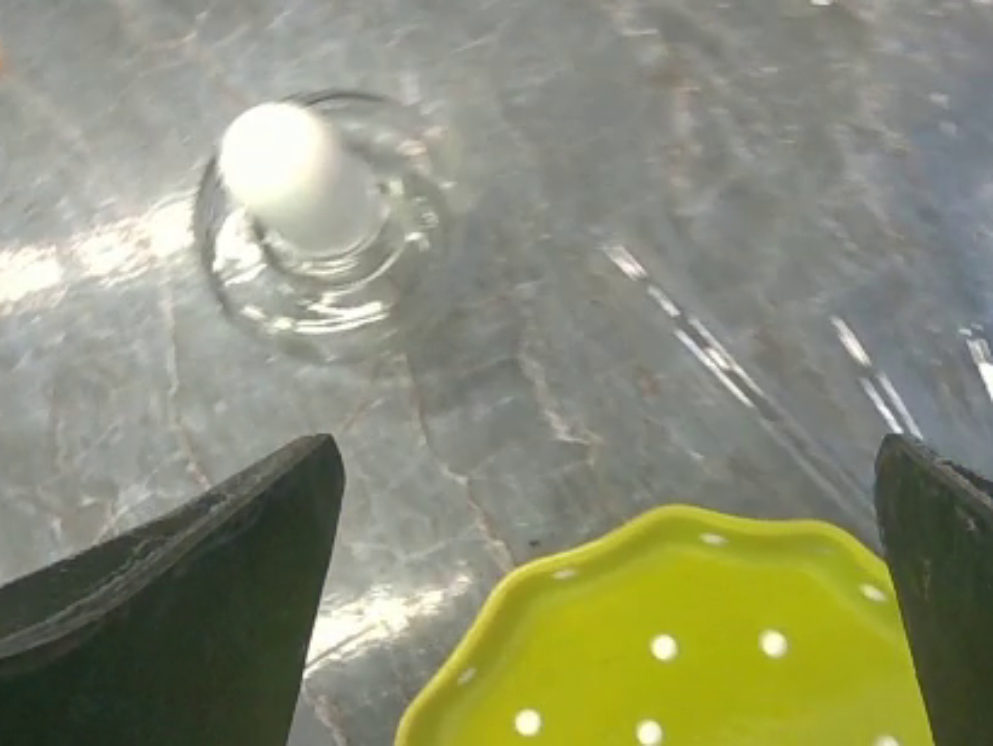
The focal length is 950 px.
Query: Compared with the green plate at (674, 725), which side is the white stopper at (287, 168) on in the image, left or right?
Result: left
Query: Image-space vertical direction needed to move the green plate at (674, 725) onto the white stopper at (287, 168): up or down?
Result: up
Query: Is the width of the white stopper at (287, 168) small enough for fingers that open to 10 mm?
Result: no
